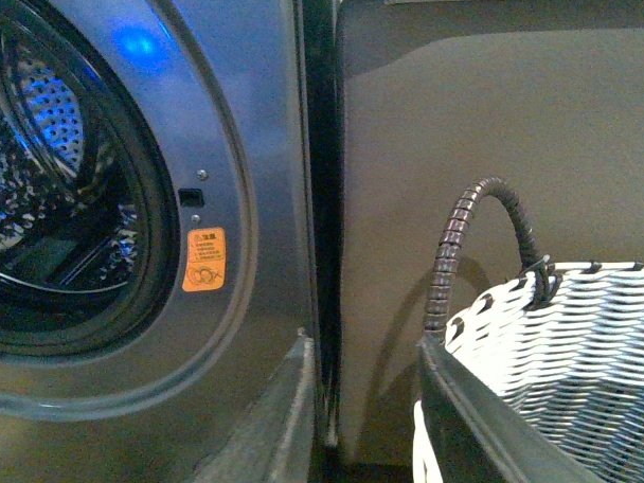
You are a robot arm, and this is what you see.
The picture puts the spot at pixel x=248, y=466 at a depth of 2.4 inches.
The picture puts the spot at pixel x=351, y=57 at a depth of 11.2 inches.
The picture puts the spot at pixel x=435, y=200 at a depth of 12.9 inches.
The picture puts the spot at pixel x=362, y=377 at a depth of 16.9 inches.
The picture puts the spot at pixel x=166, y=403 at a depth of 17.0 inches.
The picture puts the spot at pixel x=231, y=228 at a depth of 12.9 inches.
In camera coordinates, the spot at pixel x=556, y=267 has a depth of 11.3 inches.
